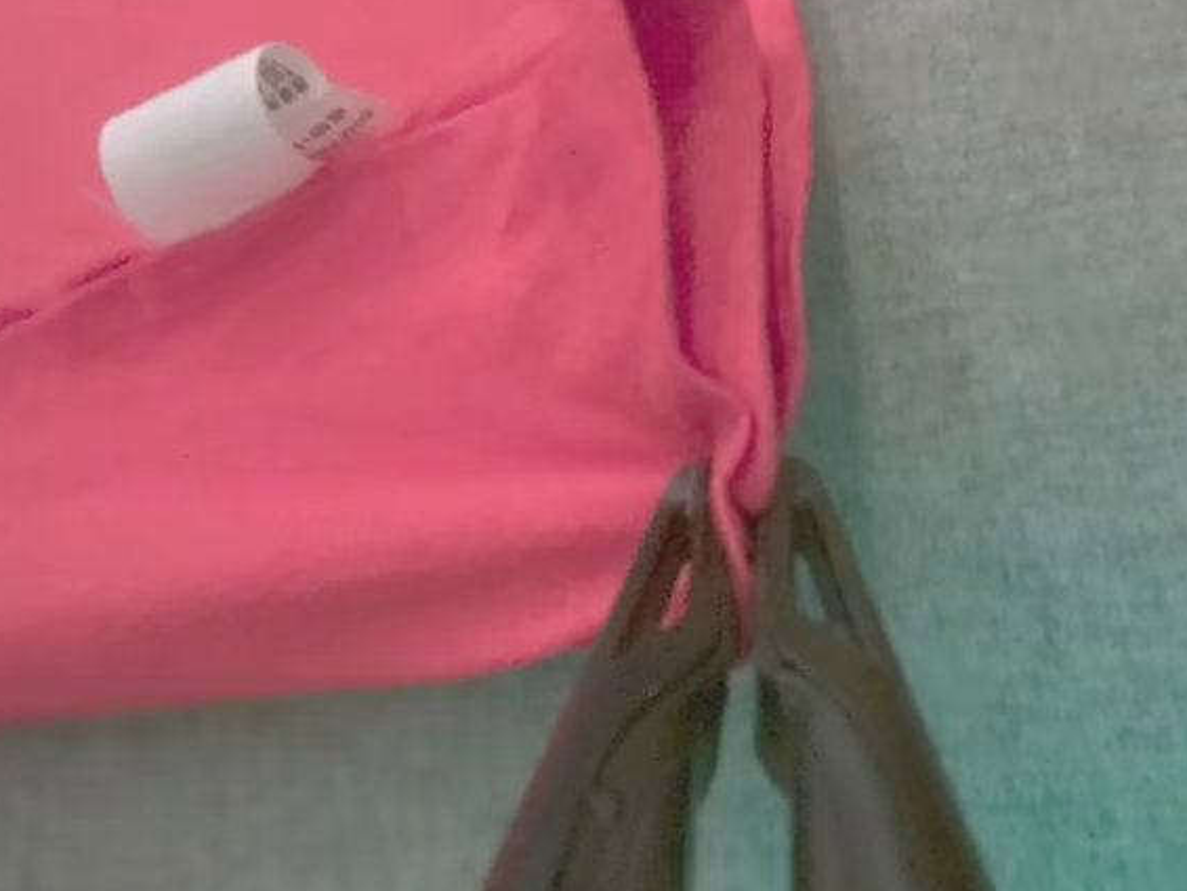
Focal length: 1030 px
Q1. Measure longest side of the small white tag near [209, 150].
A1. It measures roughly 3.5 cm.

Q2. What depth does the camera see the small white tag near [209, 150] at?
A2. About 14.5 cm.

